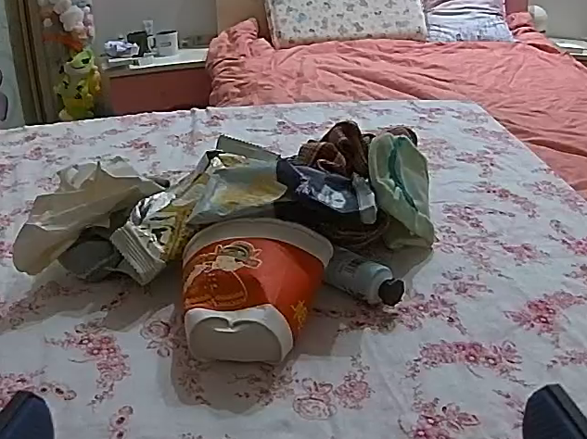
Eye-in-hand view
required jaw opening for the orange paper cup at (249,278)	7.4 centimetres
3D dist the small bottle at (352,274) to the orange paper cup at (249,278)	7.0 centimetres
